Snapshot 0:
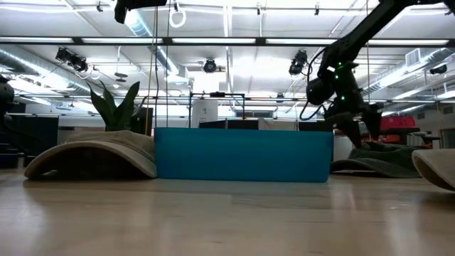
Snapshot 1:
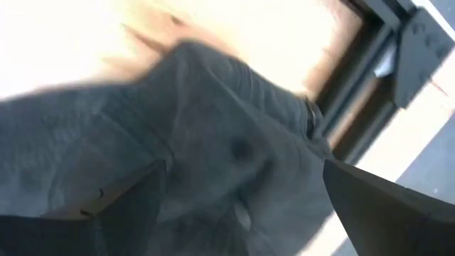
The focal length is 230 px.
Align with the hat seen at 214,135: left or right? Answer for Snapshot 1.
left
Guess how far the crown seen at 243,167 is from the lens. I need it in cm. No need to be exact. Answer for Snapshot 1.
18
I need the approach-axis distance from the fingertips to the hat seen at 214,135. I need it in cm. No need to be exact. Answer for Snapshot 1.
6
